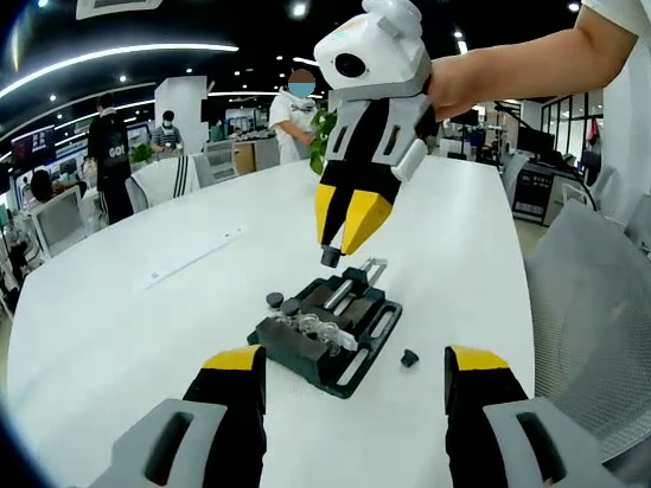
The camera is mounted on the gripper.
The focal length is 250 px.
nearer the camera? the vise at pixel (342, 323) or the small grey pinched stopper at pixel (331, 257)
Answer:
The small grey pinched stopper
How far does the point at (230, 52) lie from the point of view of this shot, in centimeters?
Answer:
392.2 cm
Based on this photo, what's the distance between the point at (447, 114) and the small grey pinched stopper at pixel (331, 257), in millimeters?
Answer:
171 mm
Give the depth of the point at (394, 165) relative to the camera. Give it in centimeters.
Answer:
16.4 cm
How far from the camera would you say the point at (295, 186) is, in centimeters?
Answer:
92.5 cm
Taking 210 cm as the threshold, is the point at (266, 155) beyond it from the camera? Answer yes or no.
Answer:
Yes
